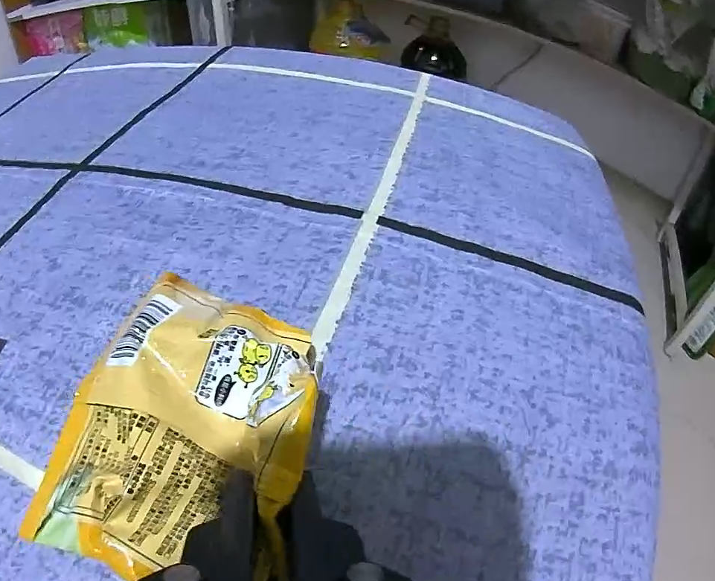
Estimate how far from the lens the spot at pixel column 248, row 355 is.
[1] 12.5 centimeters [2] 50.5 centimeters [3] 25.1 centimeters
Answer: [1] 12.5 centimeters
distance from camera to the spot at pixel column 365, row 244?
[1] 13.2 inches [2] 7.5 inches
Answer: [2] 7.5 inches
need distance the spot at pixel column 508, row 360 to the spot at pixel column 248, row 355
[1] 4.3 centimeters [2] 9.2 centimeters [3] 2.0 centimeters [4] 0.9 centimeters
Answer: [2] 9.2 centimeters
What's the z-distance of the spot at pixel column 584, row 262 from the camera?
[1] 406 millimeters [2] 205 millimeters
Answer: [2] 205 millimeters
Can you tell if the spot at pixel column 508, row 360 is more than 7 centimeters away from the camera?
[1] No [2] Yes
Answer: [2] Yes
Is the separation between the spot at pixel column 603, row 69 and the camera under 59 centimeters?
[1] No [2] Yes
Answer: [1] No
